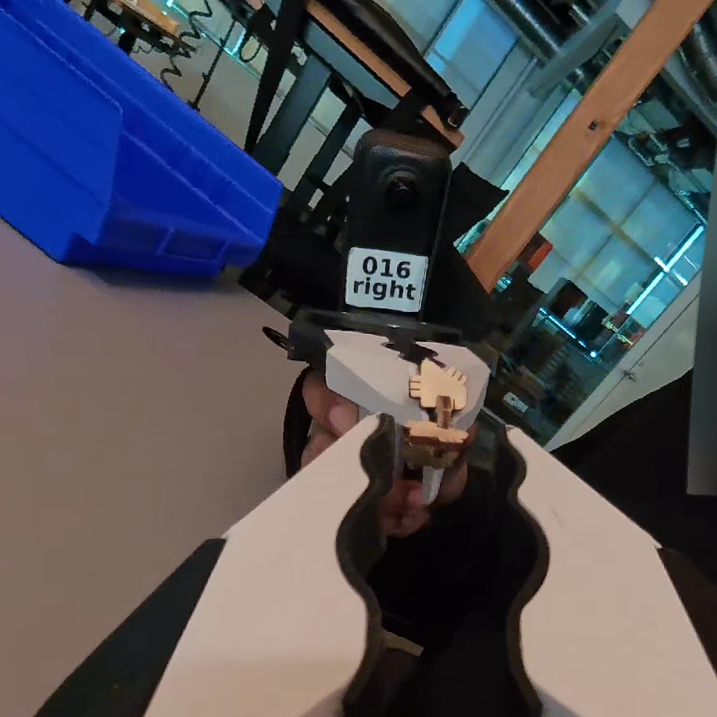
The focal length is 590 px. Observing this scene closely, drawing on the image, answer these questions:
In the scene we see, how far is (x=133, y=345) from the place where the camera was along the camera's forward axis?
0.380m

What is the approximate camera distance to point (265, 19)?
1.815 m

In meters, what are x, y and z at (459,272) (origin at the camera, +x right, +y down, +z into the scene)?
(0.471, -0.337, 2.634)

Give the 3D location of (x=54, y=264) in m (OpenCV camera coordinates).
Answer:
(-0.177, -0.047, 0.414)

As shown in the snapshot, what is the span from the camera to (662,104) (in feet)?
16.203

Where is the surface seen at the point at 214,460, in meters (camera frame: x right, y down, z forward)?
(-0.071, 0.058, 0.321)

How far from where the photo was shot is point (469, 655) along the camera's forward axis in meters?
0.286

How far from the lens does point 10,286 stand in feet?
1.178

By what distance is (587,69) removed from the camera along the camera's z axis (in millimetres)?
5316

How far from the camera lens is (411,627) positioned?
0.369 meters

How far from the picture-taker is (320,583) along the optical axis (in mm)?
83

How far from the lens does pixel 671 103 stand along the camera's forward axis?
4816 mm
